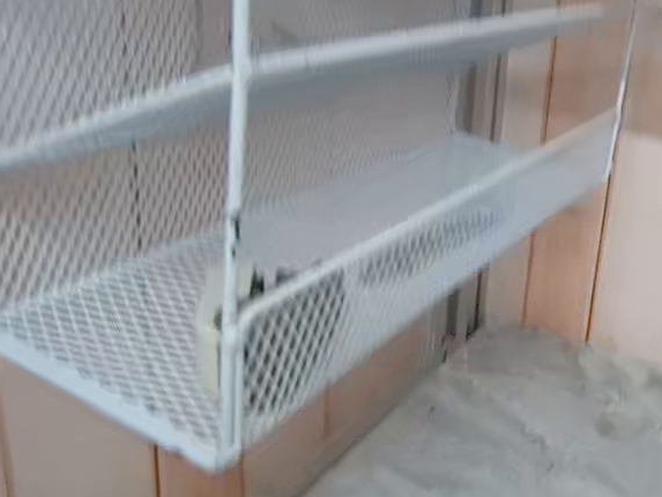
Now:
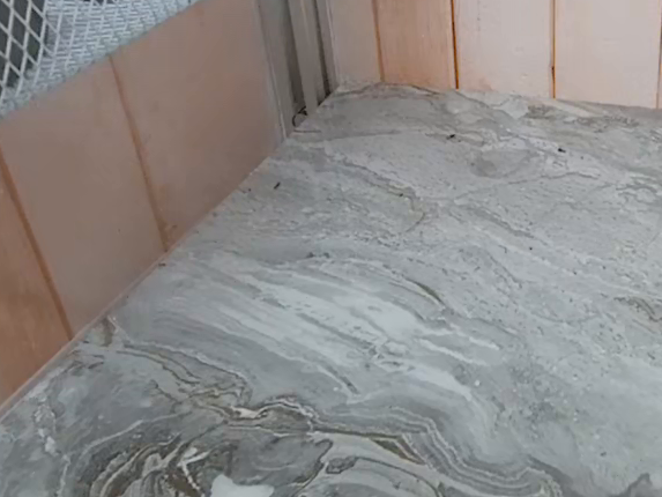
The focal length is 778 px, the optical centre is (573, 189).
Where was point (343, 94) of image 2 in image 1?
[491, 329]
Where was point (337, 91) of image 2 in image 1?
[486, 325]
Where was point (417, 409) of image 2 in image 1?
out of view
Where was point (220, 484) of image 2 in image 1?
out of view
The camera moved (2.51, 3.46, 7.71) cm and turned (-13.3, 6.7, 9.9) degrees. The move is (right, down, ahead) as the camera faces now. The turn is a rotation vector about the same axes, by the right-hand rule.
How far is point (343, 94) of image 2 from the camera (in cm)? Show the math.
Match in image 1: (491, 329)
Lens distortion: small, but non-square pixels can throw off triangulation
Estimated depth ≈ 49.9 cm
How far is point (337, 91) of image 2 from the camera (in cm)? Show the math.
Match in image 1: (486, 325)
Lens distortion: small, but non-square pixels can throw off triangulation
Estimated depth ≈ 49.9 cm
